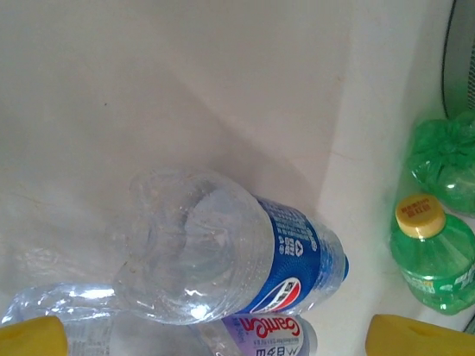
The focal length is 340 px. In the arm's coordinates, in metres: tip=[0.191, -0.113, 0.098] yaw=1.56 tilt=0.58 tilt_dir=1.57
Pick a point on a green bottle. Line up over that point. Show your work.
Green bottle: pixel (446, 161)
Spot straight below the gripper: (168, 280)
Gap right in the image ≈ 0.220 m
Gap up in the image ≈ -0.005 m (measured parallel to the ground, though from here the point appears above the landing spot)
Image right, in the arm's axes = (cos(yaw), sin(yaw)) = (cos(1.56), sin(1.56)) = (0.011, 1.000)
Image up, in the arm's axes = (-sin(yaw), cos(yaw)) = (-1.000, 0.011)
Move = gap right × image right + gap up × image up = 0.220 × (0.011, 1.000) + (-0.005) × (-1.000, 0.011) = (0.007, 0.220) m
Goal = tip + move = (0.191, -0.113) + (0.007, 0.220) = (0.198, 0.107) m
Length of the move = √(0.007² + 0.220²) = 0.220 m
Lined up before moving (within 0.02 m)? 0.220 ≥ 0.02, so no
